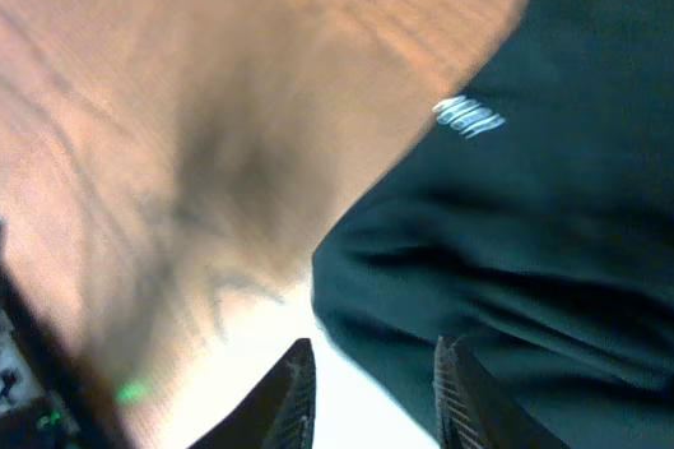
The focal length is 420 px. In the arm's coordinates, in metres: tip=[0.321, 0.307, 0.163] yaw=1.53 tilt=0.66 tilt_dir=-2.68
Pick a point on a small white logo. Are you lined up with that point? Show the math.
Small white logo: pixel (472, 119)
Going straight down, the gripper lands at: (465, 314)
Error right in the picture ≈ 0.005 m
Error up in the picture ≈ 0.115 m
Picture right, in the arm's axes = (cos(yaw), sin(yaw)) = (cos(1.53), sin(1.53)) = (0.041, 0.999)
Picture up, in the arm's axes = (-sin(yaw), cos(yaw)) = (-0.999, 0.041)
Move = error right · picture right + error up · picture up = 0.005 · (0.041, 0.999) + 0.115 · (-0.999, 0.041) = (-0.115, 0.010) m
Target = tip + move = (0.321, 0.307) + (-0.115, 0.010) = (0.206, 0.317) m
Distance to move = √((-0.115)² + 0.010²) = 0.115 m
Lined up (within 0.02 m)? 0.115 ≥ 0.02, so no
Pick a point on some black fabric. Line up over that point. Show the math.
Black fabric: pixel (562, 239)
Going straight down, the gripper lands at: (465, 314)
Error right in the picture ≈ 0.051 m
Error up in the picture ≈ 0.040 m
Picture right, in the arm's axes = (cos(yaw), sin(yaw)) = (cos(1.53), sin(1.53)) = (0.041, 0.999)
Picture up, in the arm's axes = (-sin(yaw), cos(yaw)) = (-0.999, 0.041)
Move = error right · picture right + error up · picture up = 0.051 · (0.041, 0.999) + 0.040 · (-0.999, 0.041) = (-0.038, 0.053) m
Target = tip + move = (0.321, 0.307) + (-0.038, 0.053) = (0.283, 0.360) m
Distance to move = √((-0.038)² + 0.053²) = 0.065 m
Lined up before the move (within 0.02 m)? 0.065 ≥ 0.02, so no
